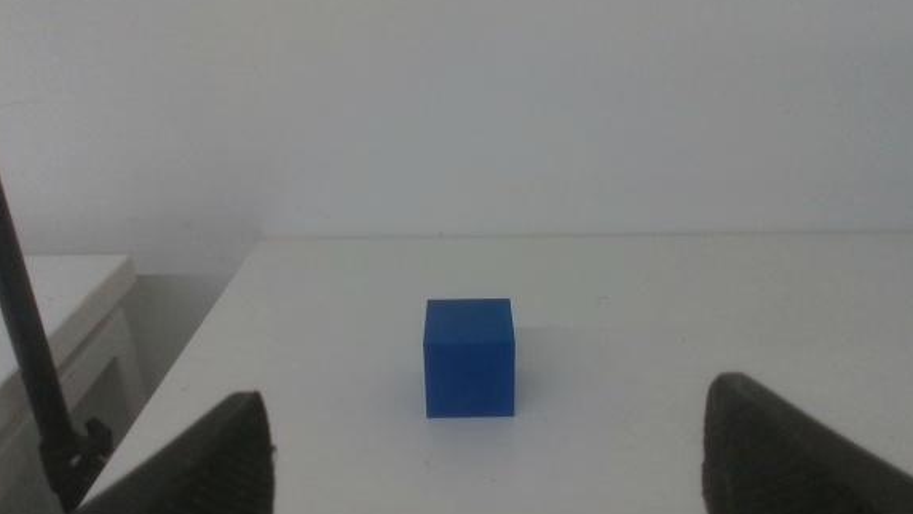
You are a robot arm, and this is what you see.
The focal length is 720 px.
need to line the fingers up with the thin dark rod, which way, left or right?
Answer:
left
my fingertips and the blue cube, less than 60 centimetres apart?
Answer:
yes
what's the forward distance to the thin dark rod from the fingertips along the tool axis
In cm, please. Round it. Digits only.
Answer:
29
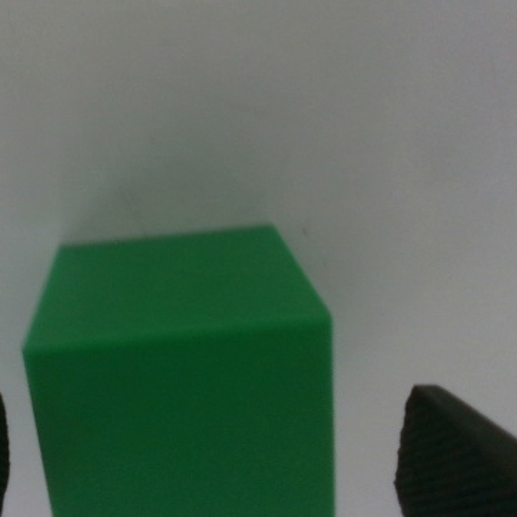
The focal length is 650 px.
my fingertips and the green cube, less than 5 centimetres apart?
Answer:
yes
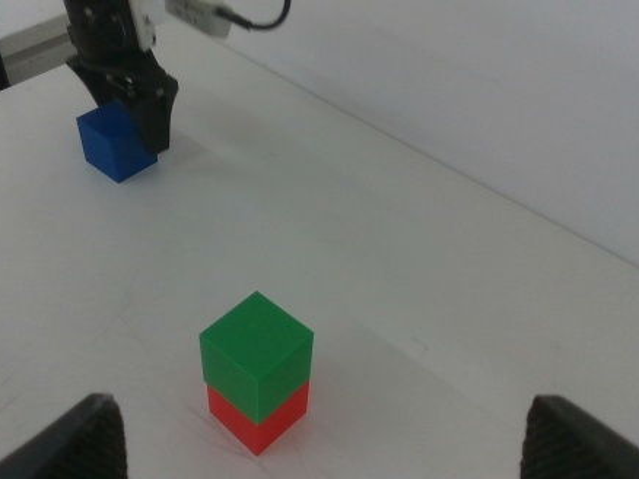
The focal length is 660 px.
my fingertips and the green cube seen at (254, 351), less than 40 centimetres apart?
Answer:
yes
